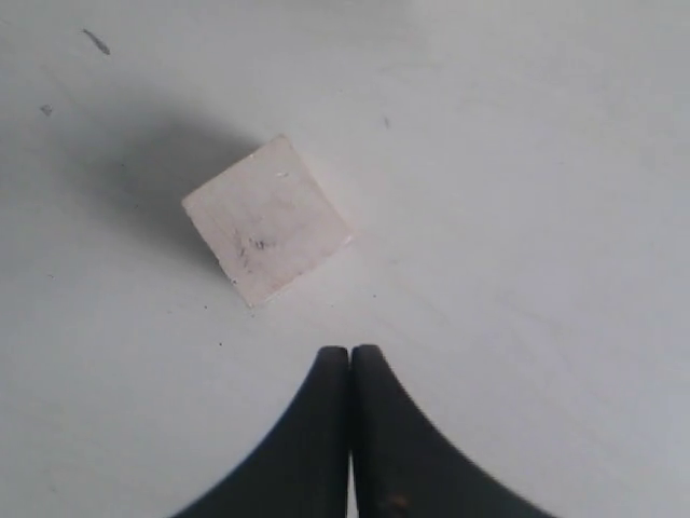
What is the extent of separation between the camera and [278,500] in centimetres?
6.3

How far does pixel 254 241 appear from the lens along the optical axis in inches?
6.38

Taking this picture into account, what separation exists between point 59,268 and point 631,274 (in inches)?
8.42

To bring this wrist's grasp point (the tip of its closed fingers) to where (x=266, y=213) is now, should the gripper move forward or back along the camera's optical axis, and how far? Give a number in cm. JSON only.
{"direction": "forward", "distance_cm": 4.2}

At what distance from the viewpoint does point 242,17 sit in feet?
0.675

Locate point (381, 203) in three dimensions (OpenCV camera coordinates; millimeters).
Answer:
(14, -13, 202)

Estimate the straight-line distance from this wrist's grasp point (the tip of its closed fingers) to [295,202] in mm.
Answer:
63

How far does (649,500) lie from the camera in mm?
196

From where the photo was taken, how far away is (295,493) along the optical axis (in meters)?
0.065

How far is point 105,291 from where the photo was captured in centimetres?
20.1

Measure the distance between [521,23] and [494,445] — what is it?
159mm

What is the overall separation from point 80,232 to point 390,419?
0.161 m

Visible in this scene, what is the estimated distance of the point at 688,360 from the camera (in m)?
0.199

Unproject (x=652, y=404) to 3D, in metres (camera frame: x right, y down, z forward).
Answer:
(0.114, 0.061, 0.198)

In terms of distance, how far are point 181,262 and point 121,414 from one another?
0.060m

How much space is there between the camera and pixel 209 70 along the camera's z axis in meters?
0.205

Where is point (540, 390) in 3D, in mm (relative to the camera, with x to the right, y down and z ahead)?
(73, 56, 198)

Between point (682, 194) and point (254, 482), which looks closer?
point (254, 482)

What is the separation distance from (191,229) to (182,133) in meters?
0.037

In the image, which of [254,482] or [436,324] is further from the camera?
[436,324]

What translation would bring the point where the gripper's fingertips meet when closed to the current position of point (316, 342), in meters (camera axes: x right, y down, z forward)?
(-0.012, 0.006, 0.079)

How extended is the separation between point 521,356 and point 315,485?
0.150 meters

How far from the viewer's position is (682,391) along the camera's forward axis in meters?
0.198

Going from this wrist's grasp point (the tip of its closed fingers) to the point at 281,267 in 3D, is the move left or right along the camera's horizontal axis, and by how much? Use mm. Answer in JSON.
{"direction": "left", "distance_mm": 20}
